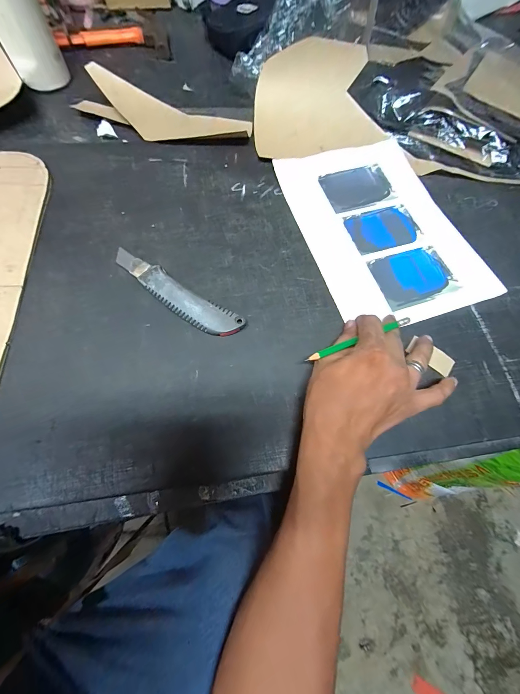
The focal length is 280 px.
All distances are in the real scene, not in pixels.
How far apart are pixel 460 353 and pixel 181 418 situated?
323 millimetres

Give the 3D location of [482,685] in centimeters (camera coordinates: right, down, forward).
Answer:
(63.2, 95.8, 78.6)

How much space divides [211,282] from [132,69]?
532 millimetres

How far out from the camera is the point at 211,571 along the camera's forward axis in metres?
0.257

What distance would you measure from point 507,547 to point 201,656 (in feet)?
3.832

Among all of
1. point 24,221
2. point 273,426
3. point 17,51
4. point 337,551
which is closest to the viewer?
point 337,551

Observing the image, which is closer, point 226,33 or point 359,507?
point 226,33

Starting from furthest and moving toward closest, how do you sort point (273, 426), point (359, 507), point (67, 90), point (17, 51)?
1. point (359, 507)
2. point (67, 90)
3. point (17, 51)
4. point (273, 426)

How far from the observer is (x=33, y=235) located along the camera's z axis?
0.342 meters

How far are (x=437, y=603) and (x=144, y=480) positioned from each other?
3.698ft

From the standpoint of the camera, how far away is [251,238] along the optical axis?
37.0 centimetres

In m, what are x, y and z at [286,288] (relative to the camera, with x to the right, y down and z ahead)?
(0.033, -0.072, 0.344)

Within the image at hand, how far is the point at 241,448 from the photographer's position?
277mm

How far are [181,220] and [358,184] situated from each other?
267mm

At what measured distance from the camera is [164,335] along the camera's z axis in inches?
12.24

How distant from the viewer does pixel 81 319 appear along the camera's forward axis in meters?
0.313

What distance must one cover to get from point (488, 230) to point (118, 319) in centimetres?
52.0

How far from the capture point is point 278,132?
458mm

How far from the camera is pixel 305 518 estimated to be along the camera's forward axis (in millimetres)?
220

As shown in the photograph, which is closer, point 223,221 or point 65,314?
point 65,314

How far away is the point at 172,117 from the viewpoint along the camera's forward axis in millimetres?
476

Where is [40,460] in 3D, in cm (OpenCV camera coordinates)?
(-20.6, 10.6, 26.0)

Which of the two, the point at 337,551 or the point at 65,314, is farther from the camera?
the point at 65,314
